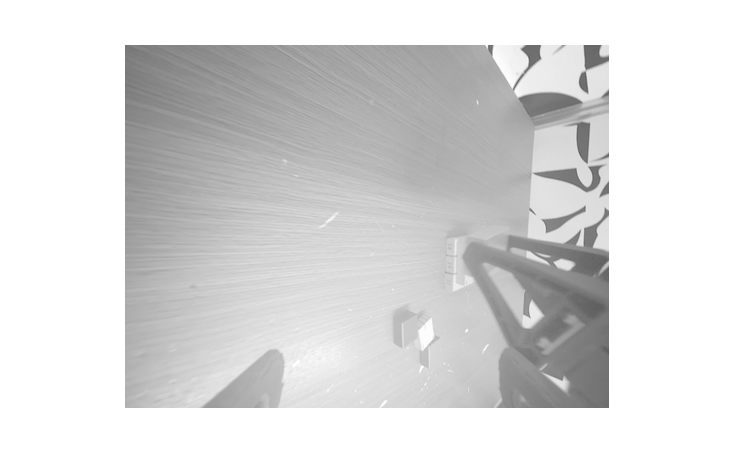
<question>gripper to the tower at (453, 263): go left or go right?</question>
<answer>right</answer>
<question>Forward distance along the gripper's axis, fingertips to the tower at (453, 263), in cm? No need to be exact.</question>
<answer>22 centimetres</answer>
